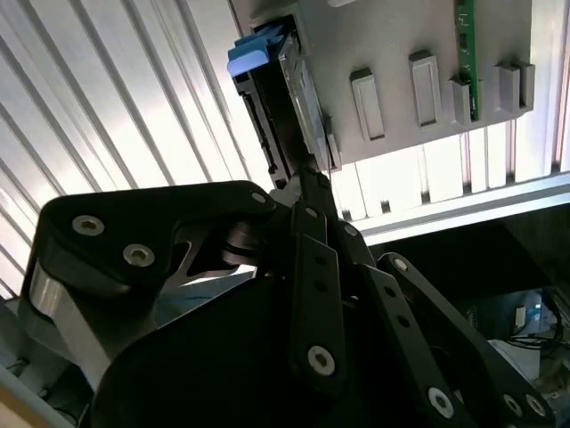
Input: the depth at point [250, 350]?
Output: 2.7 in.
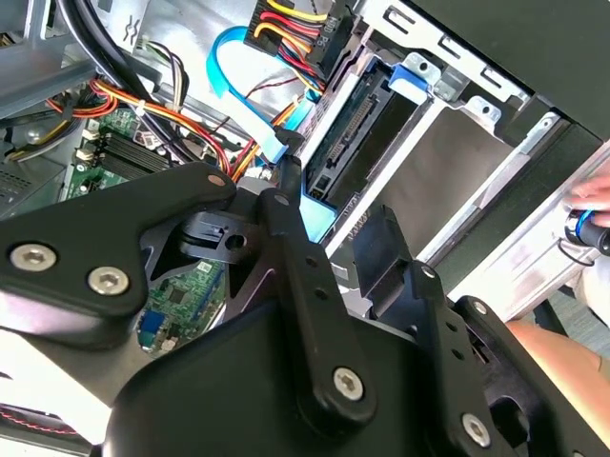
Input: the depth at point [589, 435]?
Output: 3.4 in.
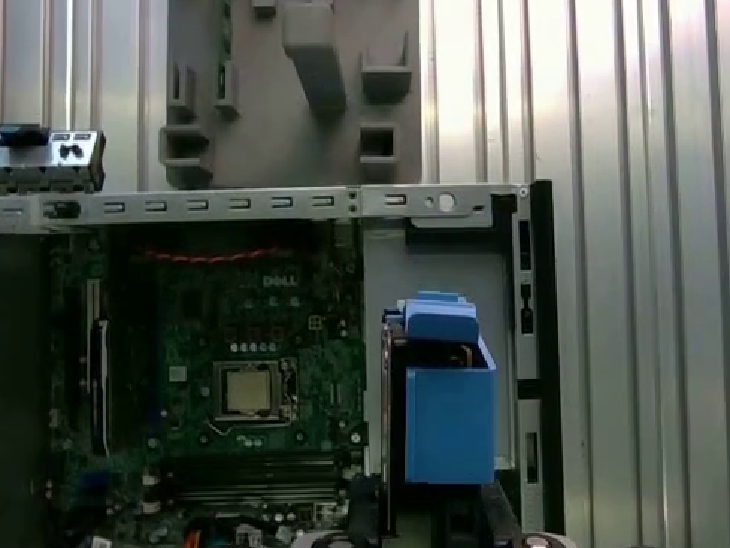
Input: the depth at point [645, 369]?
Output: 18.6 in.
